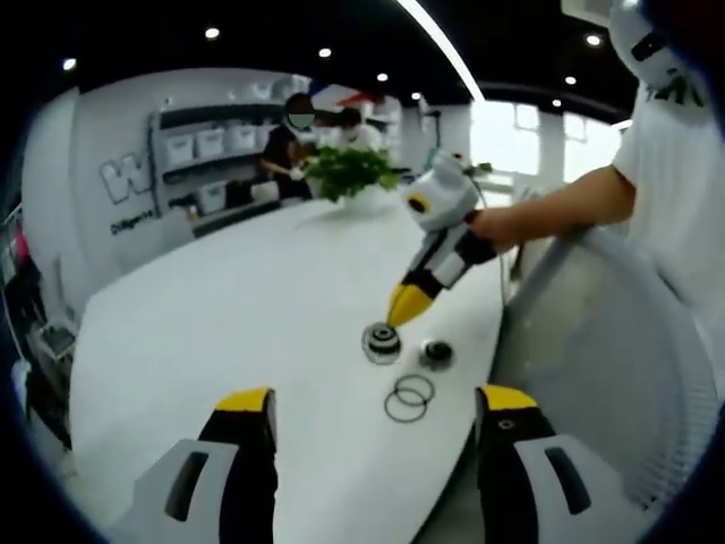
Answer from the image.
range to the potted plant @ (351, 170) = 84 cm
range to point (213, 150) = 161 cm
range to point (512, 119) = 352 cm
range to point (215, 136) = 157 cm
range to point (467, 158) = 444 cm
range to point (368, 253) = 61 cm
